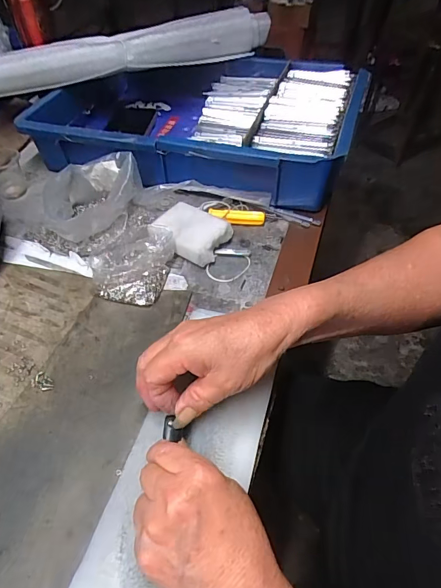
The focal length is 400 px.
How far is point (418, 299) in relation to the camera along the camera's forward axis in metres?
0.321

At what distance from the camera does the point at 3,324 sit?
0.398 metres

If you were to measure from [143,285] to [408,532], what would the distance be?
30.6 centimetres

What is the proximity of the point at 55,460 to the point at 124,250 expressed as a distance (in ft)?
0.774

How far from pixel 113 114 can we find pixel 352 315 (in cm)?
54.8

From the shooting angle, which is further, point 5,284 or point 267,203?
point 267,203

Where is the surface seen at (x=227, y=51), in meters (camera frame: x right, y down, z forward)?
(0.009, -0.357, 0.617)

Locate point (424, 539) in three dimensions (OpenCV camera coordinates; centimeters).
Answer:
(10.9, 13.2, 21.1)

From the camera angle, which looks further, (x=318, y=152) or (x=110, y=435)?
(x=318, y=152)

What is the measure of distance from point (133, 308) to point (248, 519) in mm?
239

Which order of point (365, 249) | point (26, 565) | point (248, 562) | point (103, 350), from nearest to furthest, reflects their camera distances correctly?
1. point (248, 562)
2. point (26, 565)
3. point (103, 350)
4. point (365, 249)

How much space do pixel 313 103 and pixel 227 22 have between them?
17.7cm

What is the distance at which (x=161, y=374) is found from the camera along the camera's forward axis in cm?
27.8

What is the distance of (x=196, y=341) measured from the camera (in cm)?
27.0

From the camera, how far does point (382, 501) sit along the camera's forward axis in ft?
0.826

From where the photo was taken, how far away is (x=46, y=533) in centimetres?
26.9

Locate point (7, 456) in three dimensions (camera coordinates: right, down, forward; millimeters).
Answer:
(-171, 130, 306)

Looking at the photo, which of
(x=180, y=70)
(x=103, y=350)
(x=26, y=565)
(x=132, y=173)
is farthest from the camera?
(x=180, y=70)

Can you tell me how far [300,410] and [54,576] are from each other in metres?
0.282

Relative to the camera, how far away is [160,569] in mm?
218

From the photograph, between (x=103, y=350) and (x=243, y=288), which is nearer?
(x=103, y=350)

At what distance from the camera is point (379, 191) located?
1670mm

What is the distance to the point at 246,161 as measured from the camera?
1.532 feet
